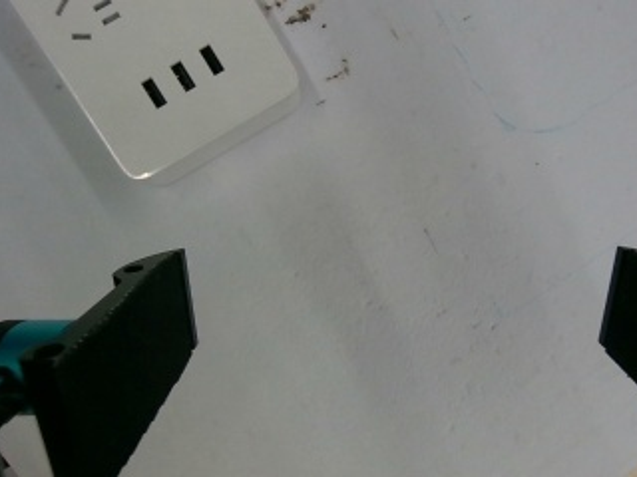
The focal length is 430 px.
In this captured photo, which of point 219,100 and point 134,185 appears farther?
point 134,185

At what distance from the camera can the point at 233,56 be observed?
0.185 m

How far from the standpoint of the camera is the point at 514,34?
8.48 inches

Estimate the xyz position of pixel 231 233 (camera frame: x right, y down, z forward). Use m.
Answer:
(-0.042, -0.002, 0.218)

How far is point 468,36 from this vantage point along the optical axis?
0.215m

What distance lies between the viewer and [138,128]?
18.5cm

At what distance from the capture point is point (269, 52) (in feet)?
0.607

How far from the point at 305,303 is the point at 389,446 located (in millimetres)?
89

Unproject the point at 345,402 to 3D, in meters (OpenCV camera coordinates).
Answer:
(0.014, 0.085, 0.224)

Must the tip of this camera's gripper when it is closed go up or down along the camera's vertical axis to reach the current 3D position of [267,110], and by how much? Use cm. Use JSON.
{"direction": "up", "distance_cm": 6.4}

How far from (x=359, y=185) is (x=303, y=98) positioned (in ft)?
0.168

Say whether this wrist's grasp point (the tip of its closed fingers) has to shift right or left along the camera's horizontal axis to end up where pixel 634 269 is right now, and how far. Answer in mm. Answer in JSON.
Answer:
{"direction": "right", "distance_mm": 47}

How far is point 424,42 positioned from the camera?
0.215m

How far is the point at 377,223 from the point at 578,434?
0.164m

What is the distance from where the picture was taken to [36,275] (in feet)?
0.709

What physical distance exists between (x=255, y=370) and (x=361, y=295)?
6.6 cm

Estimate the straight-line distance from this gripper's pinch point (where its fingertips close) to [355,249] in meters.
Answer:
0.108

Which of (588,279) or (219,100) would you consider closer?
(219,100)

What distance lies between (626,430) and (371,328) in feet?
0.519

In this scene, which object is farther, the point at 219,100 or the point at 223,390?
the point at 223,390

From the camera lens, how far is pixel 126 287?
0.080 metres

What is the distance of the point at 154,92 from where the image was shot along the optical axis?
0.185 m

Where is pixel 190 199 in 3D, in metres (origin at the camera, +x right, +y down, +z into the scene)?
(-0.062, -0.019, 0.216)

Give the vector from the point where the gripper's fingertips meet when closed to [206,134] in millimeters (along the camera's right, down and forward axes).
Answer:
(-64, -53, 74)

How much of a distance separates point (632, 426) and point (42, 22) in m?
0.351
